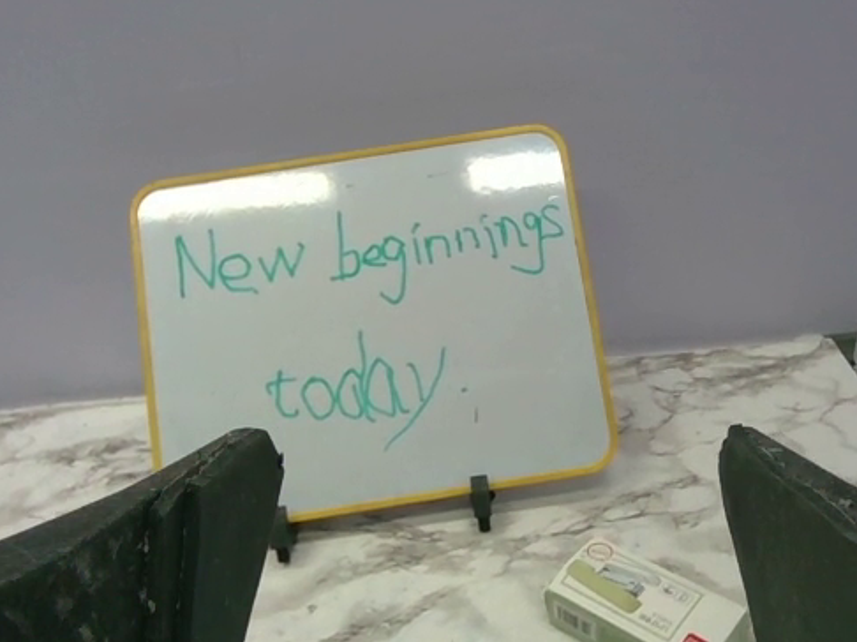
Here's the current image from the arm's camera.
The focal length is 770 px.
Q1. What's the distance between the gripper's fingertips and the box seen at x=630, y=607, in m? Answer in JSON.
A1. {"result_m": 0.344}

